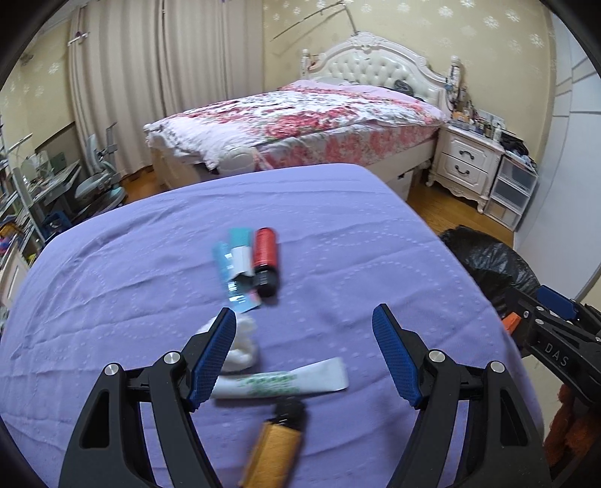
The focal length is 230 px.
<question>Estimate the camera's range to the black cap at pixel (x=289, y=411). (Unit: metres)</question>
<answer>0.112 m</answer>
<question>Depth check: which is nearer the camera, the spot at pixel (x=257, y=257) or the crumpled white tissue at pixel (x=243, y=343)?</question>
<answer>The crumpled white tissue at pixel (x=243, y=343)</answer>
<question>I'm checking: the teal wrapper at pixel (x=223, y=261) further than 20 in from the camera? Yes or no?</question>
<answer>No</answer>
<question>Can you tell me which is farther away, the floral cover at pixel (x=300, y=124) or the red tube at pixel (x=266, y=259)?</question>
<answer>The floral cover</answer>
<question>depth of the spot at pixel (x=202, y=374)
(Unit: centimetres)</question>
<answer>6.9 cm</answer>
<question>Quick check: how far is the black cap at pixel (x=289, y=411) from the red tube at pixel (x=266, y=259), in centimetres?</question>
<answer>12.9 cm</answer>
